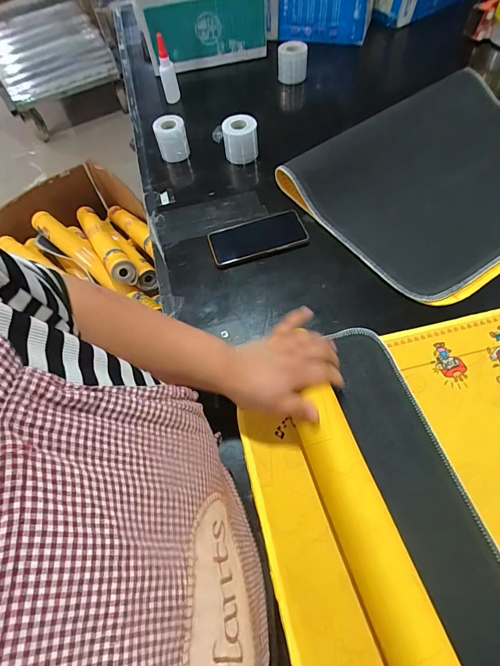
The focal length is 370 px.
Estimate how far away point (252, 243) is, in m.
0.631
